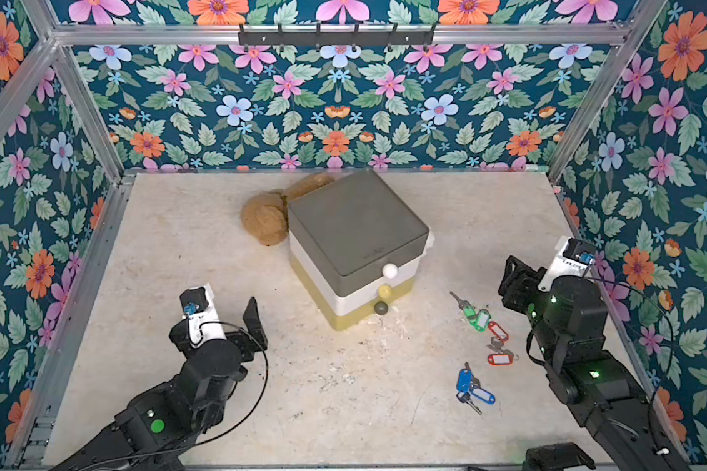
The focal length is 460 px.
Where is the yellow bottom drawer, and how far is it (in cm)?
(345, 322), 93.4 cm
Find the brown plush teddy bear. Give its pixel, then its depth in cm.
(265, 213), 99.3 cm
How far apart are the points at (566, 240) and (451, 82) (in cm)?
52.4
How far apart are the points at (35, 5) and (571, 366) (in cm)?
109.9
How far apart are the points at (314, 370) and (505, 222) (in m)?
0.598
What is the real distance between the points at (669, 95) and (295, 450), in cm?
96.2
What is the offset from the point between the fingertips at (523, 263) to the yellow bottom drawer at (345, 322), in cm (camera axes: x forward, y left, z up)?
14.0, 29.9, -13.7
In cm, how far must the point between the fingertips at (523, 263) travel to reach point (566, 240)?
12.1
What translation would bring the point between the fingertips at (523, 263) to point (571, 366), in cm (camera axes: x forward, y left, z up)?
-21.4, 3.8, -10.8
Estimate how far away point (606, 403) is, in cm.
53.3
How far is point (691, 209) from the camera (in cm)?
82.8
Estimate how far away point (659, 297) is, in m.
0.909
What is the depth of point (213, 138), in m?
1.190
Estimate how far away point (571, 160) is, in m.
1.195
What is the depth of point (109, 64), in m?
1.021
